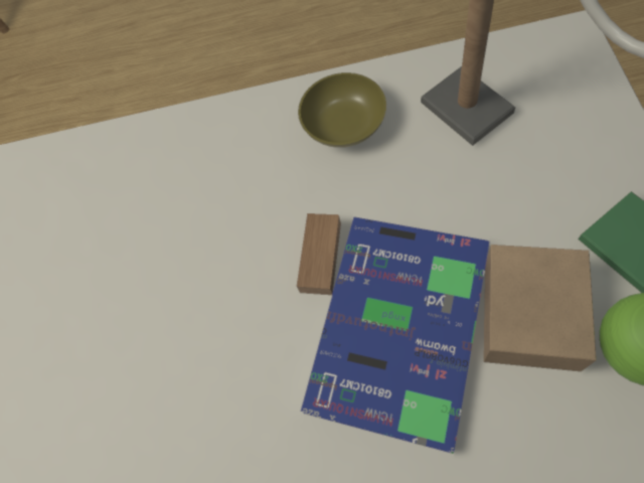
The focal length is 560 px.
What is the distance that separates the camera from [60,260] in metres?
0.636

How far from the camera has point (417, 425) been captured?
492mm

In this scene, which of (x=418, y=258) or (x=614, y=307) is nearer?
(x=614, y=307)

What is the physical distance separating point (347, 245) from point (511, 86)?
0.906 feet

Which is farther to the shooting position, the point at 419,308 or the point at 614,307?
the point at 419,308

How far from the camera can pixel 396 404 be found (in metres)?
0.502

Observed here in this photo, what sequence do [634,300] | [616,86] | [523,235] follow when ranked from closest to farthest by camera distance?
[634,300] → [523,235] → [616,86]

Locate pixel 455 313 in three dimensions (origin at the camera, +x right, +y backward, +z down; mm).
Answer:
(126, -528, 68)

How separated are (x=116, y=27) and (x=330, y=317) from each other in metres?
1.494

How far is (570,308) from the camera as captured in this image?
0.484 meters

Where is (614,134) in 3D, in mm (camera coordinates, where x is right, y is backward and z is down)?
(315, -602, -115)

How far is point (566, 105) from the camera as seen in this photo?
0.626m

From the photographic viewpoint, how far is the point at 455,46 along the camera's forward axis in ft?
2.240

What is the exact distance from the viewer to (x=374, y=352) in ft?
1.719

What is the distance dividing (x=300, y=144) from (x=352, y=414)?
1.029 ft

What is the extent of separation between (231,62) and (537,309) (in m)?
1.290

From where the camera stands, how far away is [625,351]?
454 millimetres
